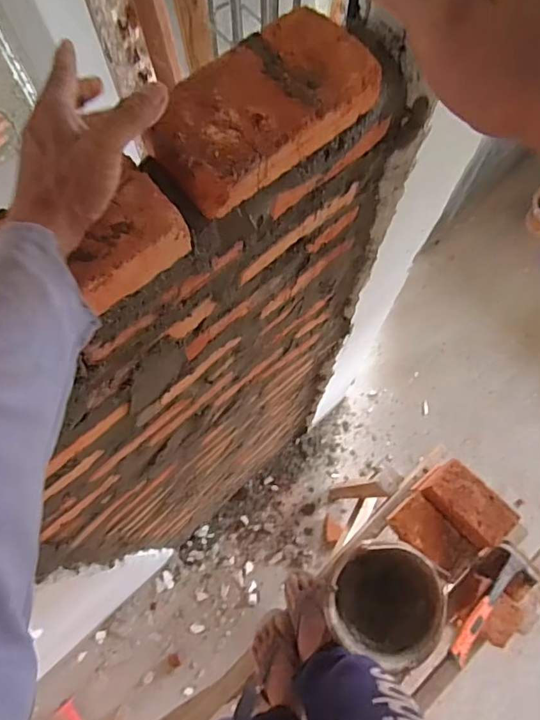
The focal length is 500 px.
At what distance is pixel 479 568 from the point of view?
1.202 m

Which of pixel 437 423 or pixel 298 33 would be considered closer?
pixel 298 33

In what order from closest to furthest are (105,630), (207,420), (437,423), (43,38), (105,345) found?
(105,345)
(207,420)
(43,38)
(105,630)
(437,423)

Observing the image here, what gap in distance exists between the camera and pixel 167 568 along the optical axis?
6.395 feet

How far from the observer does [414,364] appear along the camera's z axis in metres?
2.240

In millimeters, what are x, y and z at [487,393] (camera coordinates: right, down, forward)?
(969, 150, 2250)

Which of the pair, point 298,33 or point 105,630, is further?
point 105,630

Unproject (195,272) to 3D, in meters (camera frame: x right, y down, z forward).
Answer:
(-0.068, -0.081, 0.460)

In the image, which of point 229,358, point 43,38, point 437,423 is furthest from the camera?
point 437,423

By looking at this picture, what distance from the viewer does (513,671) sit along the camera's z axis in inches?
73.19

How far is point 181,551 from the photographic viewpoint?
1.975m

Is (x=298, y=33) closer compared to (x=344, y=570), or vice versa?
(x=298, y=33)

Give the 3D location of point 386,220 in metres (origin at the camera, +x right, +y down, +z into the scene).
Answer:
(0.162, -0.194, 0.694)

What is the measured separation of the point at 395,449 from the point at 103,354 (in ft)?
6.144

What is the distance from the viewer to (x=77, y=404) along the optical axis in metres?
0.479

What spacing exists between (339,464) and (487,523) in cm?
100.3

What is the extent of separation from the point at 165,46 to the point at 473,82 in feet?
3.687

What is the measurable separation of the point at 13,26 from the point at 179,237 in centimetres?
130.9

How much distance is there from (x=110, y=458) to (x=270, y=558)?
4.846 feet

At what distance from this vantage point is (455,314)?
225.7 centimetres

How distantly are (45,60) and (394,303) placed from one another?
152.0cm

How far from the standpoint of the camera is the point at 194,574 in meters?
1.958

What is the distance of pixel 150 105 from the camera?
0.311 m
